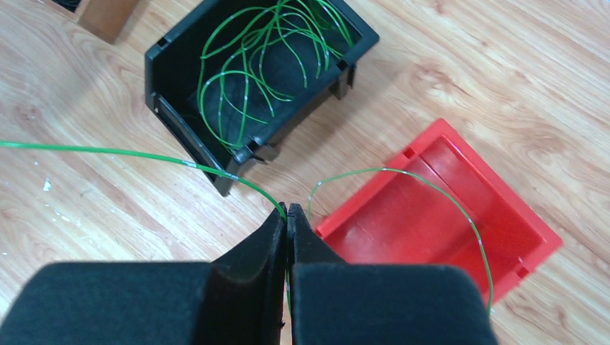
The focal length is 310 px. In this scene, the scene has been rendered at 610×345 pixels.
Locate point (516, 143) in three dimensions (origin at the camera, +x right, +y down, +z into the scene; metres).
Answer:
(0.202, -0.026, 0.288)

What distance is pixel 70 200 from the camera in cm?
32.8

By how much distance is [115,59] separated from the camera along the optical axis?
332 mm

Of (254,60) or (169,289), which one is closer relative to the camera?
(169,289)

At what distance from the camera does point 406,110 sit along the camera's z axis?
11.80 inches

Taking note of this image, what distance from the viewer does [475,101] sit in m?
0.294

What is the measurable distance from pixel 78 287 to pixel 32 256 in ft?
1.337

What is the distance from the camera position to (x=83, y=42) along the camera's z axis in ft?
1.103

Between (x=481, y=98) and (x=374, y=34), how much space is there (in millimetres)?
139

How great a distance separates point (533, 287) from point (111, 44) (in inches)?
19.23

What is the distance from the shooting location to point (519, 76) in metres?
0.291

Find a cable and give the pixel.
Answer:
(144,156)

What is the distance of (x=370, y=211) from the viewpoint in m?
0.297

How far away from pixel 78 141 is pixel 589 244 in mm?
515

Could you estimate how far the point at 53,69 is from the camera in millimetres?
338

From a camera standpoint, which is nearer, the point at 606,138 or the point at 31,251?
the point at 606,138

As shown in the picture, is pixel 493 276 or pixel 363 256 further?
pixel 363 256

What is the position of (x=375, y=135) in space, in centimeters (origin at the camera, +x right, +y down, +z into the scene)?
(7.1, -3.4, 30.1)
